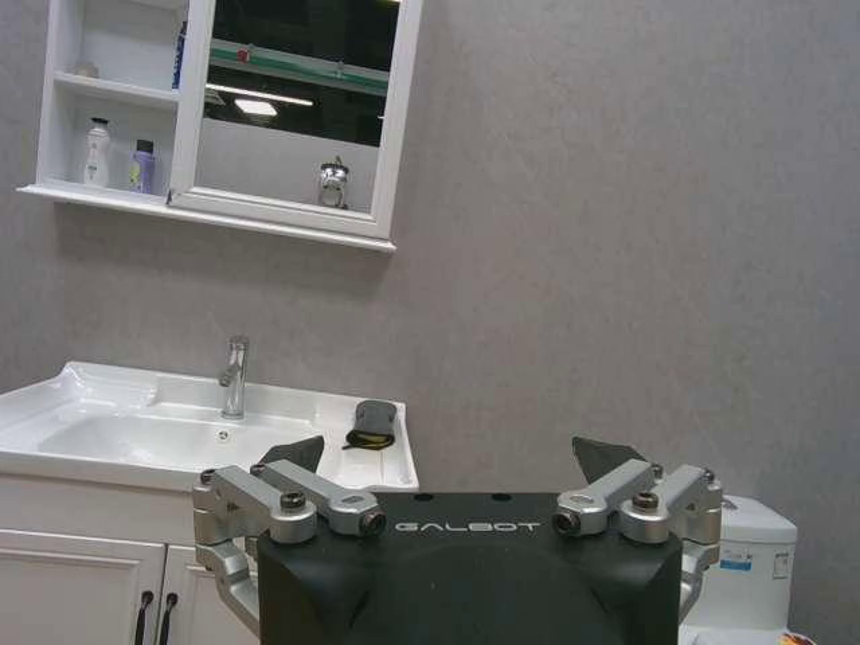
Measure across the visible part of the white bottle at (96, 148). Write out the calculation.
Physical size ≈ 13.7 cm
Edge pixels: (95, 184), (98, 118)
Size in pixels = √((98 − 95)² + (184 − 118)²) = 66 px
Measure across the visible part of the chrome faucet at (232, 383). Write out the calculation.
Physical size ≈ 18.7 cm
Edge pixels: (230, 418), (236, 336)
Size in pixels = √((236 − 230)² + (418 − 336)²) = 82 px
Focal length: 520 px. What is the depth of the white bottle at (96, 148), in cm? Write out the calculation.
Depth = focal length × physical size ÷ size in pixels = 520 × 13.7 ÷ 66 = 107.9 cm
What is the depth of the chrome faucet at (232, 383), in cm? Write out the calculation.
Depth = focal length × physical size ÷ size in pixels = 520 × 18.7 ÷ 82 = 118.6 cm
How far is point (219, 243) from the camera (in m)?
1.196
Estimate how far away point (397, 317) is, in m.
1.225
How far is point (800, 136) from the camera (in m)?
1.219
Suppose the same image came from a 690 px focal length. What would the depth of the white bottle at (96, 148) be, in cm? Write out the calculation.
Depth = focal length × physical size ÷ size in pixels = 690 × 13.7 ÷ 66 = 143.2 cm
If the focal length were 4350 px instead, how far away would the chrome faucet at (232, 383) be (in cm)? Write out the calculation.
Depth = focal length × physical size ÷ size in pixels = 4350 × 18.7 ÷ 82 = 992.0 cm
